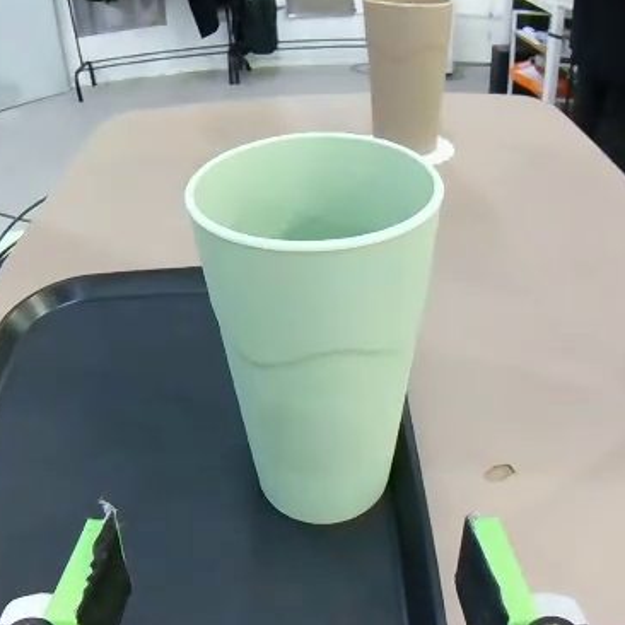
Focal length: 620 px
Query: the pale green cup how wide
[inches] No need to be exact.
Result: 3 inches
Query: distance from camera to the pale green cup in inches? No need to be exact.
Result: 7 inches
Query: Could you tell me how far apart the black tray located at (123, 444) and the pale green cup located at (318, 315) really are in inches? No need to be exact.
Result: 7 inches
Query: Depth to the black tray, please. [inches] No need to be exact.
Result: 13 inches
